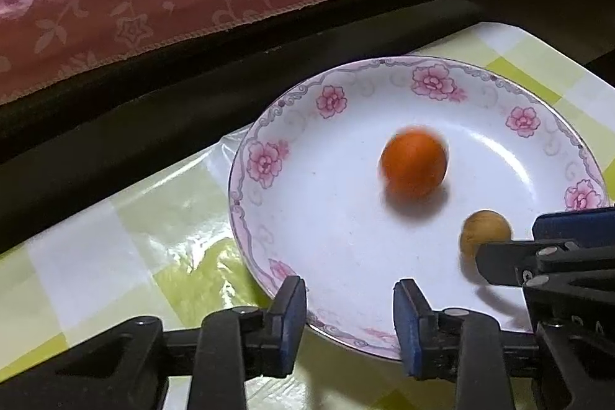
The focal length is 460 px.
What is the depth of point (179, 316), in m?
0.20
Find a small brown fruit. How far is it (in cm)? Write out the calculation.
Location: (484, 232)
Edge pixels: (459, 249), (504, 218)
Span in the image = sqrt((504 - 459)**2 + (249 - 218)**2) = 55 px
True span ~ 2.5 cm
Distance from the camera = focal length * true span / span in the image = 460 * 2.5 / 55 = 20.9 cm
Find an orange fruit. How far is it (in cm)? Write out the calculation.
Location: (413, 164)
Edge pixels: (413, 128), (413, 199)
Span in the image = 199 - 128 = 71 px
True span ~ 3.5 cm
Distance from the camera = focal length * true span / span in the image = 460 * 3.5 / 71 = 22.7 cm
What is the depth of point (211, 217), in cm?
23.4
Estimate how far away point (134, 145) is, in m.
0.24
